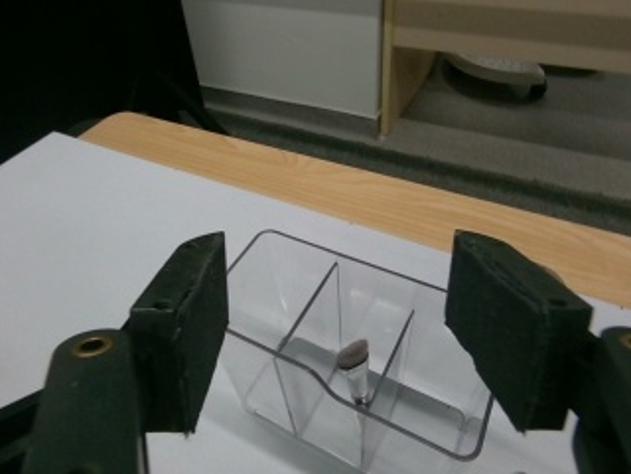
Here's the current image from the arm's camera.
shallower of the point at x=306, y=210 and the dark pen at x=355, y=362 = the dark pen at x=355, y=362
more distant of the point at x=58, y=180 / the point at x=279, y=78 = the point at x=279, y=78
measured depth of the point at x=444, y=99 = 68 inches
